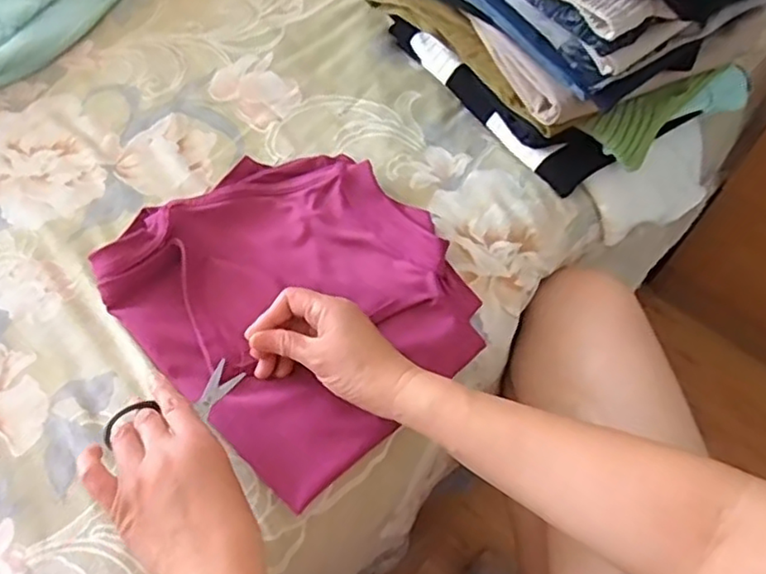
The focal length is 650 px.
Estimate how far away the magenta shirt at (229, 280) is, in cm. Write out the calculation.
Edge pixels: (144, 209), (361, 460)
True span ≈ 28.9 cm
Apparent span = √((361 − 144)² + (460 − 209)²) = 332 px
Distance = focal length × true span ÷ apparent span = 650 × 28.9 ÷ 332 = 56.6 cm
